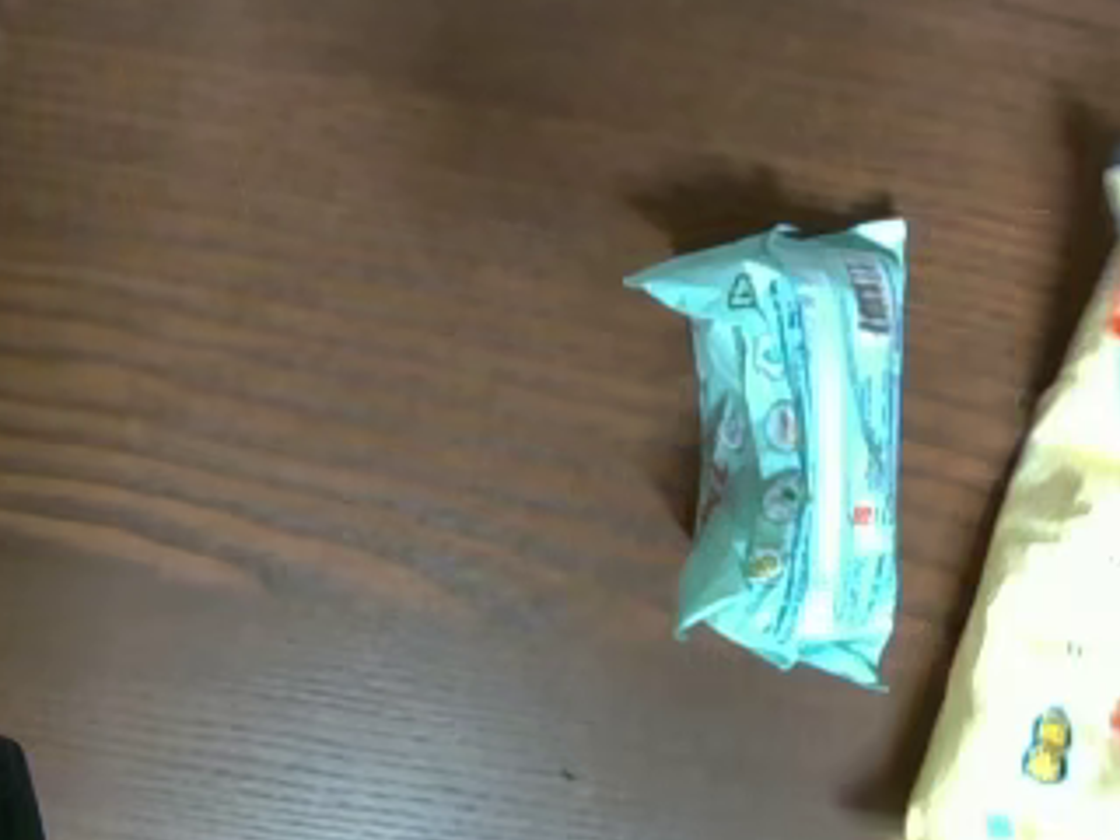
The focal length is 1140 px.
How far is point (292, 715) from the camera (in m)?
0.310
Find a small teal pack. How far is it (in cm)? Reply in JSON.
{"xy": [789, 299], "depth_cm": 28.1}
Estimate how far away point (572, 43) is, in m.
0.325
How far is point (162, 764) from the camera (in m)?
0.307
